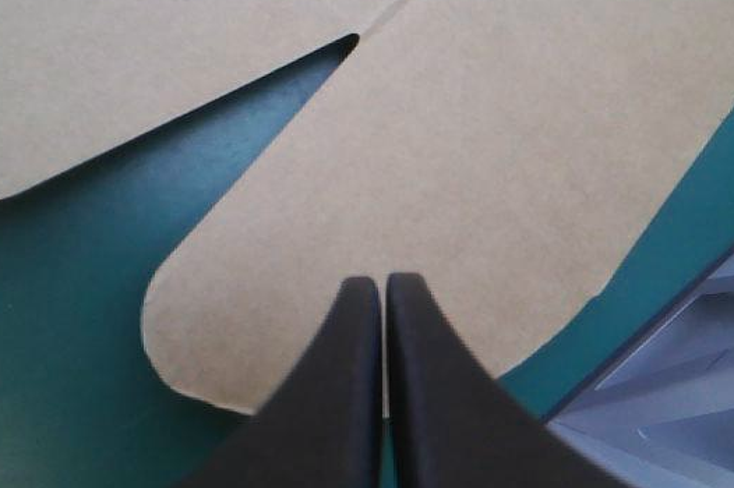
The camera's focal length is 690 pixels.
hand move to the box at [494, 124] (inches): right: 1, up: 0 and forward: 4
